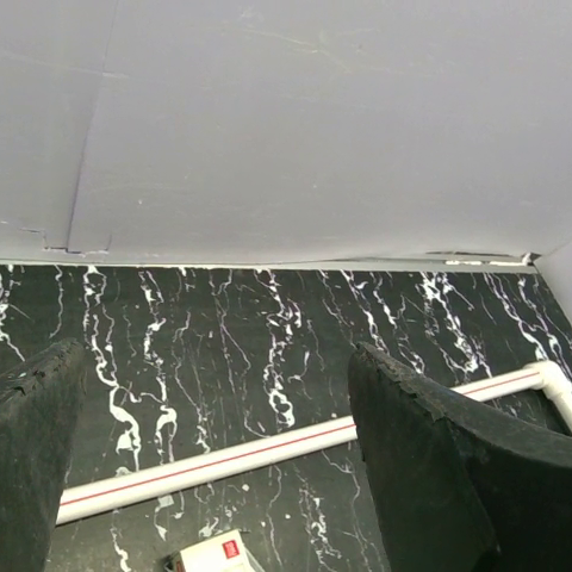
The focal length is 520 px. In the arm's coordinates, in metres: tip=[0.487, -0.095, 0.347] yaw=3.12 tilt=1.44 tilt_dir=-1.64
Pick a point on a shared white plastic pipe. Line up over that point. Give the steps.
Shared white plastic pipe: pixel (89, 499)
Going straight down, the gripper lands at: (79, 515)
Error right in the image ≈ 0.007 m
Error up in the image ≈ 0.012 m
Image right, in the arm's axes = (cos(yaw), sin(yaw)) = (cos(3.12), sin(3.12)) = (-1.000, 0.022)
Image up, in the arm's axes = (-sin(yaw), cos(yaw)) = (-0.022, -1.000)
Move = error right × image right + error up × image up = 0.007 × (-1.000, 0.022) + 0.012 × (-0.022, -1.000) = (-0.007, -0.012) m
New position = tip + move = (0.487, -0.095) + (-0.007, -0.012) = (0.480, -0.107) m
Distance to move = √((-0.007)² + (-0.012)²) = 0.014 m
Lined up before the move (within 0.02 m)? 0.014 < 0.02, so yes
